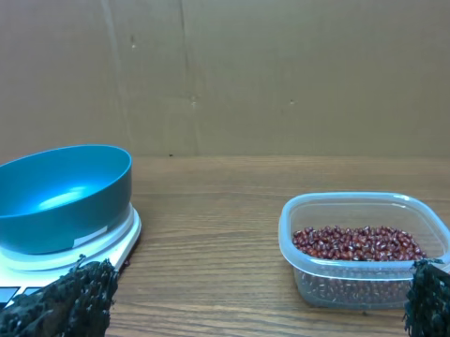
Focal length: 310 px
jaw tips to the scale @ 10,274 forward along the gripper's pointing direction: 6.5 inches
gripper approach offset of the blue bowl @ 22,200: 9.9 inches
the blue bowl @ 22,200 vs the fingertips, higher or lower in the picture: Higher
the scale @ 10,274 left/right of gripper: Left
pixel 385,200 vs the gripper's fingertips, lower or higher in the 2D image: Higher
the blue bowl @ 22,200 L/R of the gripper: Left
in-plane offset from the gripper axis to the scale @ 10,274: 10.5 inches left, 6.3 inches down
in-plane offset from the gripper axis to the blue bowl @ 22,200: 12.0 inches left, 4.9 inches down
